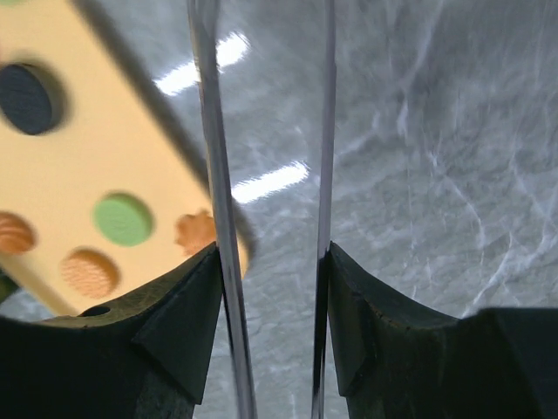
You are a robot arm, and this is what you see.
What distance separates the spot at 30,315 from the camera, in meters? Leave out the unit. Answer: 0.359
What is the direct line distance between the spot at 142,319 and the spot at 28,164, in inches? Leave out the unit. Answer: 10.1
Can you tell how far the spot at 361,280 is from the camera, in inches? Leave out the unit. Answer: 3.9
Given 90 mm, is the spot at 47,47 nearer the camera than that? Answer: nope
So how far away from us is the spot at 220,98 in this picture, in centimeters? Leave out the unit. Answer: 21.4
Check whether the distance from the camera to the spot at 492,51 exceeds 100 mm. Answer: yep
